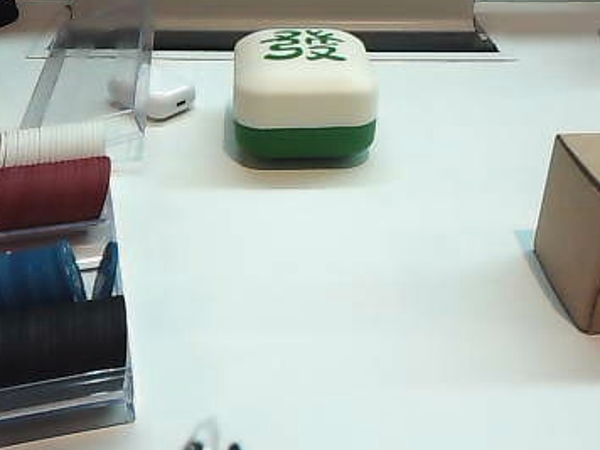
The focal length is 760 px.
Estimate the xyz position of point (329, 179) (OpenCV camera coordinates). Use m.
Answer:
(0.018, -0.027, 0.453)

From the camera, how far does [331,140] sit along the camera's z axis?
0.451 m

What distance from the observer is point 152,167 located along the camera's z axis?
0.460 meters

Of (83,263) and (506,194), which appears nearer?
(83,263)

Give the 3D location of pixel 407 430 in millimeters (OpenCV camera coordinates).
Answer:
(41, 78, 299)

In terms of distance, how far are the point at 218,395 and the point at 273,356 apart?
0.031 meters

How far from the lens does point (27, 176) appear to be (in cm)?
37.6

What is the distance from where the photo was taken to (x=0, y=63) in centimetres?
59.6

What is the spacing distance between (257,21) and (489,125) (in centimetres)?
26.4

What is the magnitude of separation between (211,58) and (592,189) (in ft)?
1.195

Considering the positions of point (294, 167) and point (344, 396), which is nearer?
point (344, 396)

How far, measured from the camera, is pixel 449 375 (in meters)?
0.323

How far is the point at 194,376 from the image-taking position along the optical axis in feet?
1.047

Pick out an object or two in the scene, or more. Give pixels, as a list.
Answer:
- clear chip rack (32, 395)

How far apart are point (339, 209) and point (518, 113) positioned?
18.3 centimetres

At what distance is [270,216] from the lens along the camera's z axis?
418 mm

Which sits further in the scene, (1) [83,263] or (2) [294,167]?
(2) [294,167]

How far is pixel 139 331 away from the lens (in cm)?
34.1
